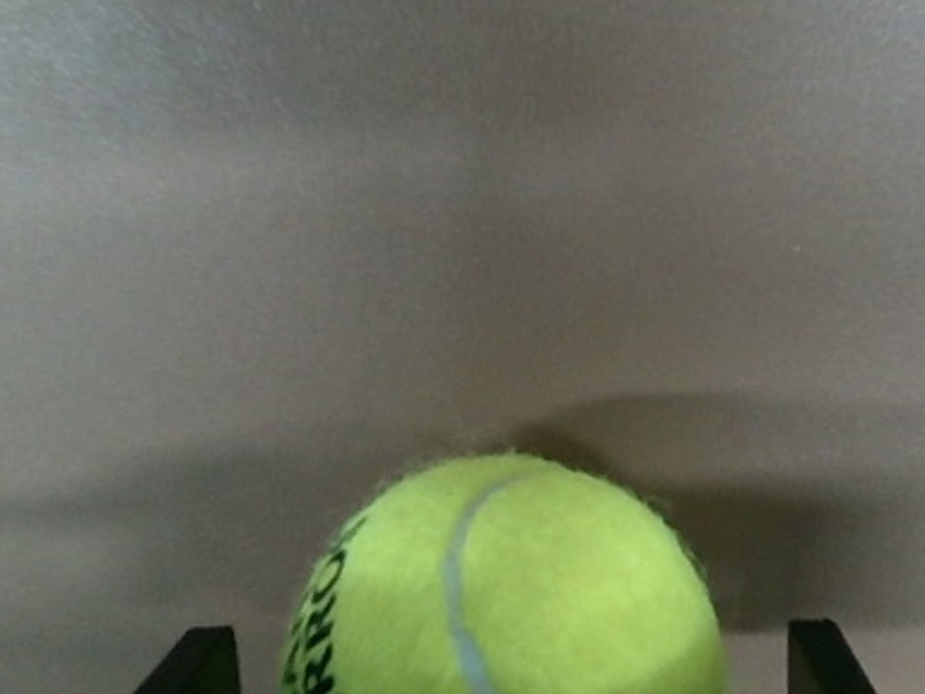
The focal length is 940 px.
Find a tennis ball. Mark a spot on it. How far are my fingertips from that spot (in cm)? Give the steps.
Where the fingertips would meet: at (515, 642), depth ≈ 16.4 cm
Tennis ball: at (504, 671), depth ≈ 11.8 cm
Ahead = object depth - fingertip depth = 11.8 - 16.4 = -4.6 cm
Right of the fingertips ≈ 0.2 cm
Down from the fingertips ≈ -1.3 cm
Distance = sqrt(ahead^2 + right^2 + down^2) = sqrt((-4.6)^2 + 0.2^2 + (-1.3)^2) = 4.8 cm
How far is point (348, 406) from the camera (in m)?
0.162
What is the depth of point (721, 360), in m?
0.152
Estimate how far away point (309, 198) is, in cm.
15.0
